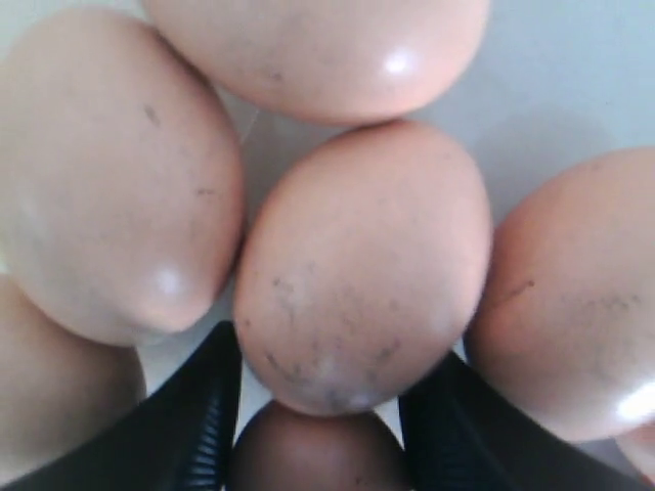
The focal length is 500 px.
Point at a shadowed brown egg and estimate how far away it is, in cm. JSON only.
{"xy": [317, 454], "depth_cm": 8.7}
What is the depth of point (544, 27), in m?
0.107
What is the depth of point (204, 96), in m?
0.083
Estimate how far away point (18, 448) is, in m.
0.090
